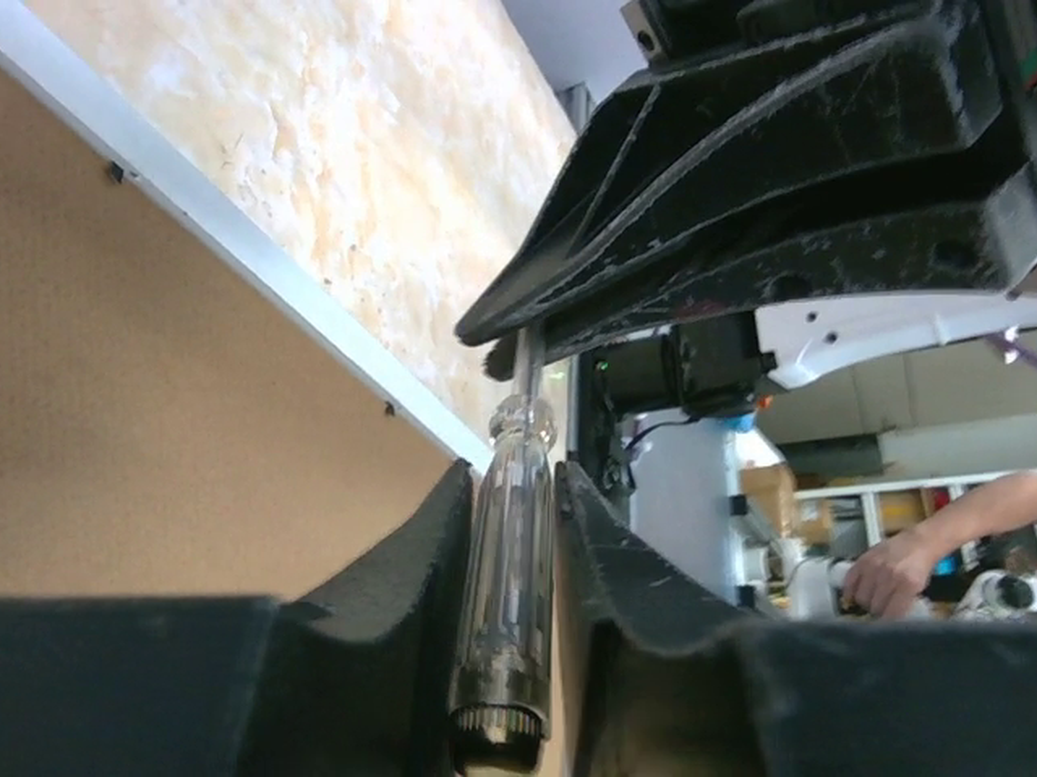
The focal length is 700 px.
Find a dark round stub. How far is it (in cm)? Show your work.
Location: (496, 732)
Endpoints: (452, 739), (541, 739)
Size in pixels = 541 - 452 = 89 px
Physical size ≈ 1.2 cm
Depth = focal length × physical size / size in pixels = 700 × 1.2 / 89 = 9.4 cm
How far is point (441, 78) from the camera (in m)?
0.445
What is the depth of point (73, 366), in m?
0.187
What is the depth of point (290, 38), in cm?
32.1
